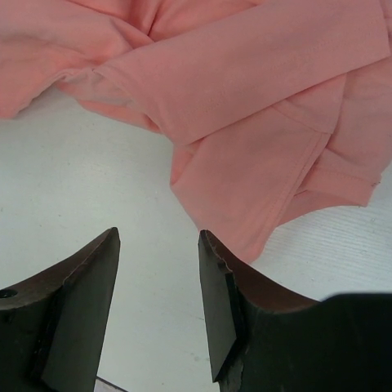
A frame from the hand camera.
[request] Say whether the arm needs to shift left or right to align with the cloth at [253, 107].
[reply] right
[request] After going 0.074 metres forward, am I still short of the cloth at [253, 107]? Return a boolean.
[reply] true
